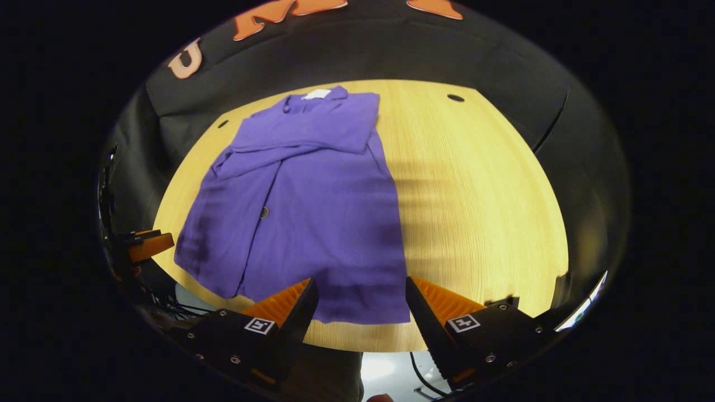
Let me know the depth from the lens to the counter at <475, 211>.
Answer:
approximately 0.215 m
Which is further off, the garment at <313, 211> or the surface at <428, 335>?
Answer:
the garment at <313, 211>
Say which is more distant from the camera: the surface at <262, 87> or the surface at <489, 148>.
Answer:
the surface at <262, 87>
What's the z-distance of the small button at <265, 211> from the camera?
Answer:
approximately 0.237 m
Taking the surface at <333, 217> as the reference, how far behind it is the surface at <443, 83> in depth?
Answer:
approximately 0.211 m
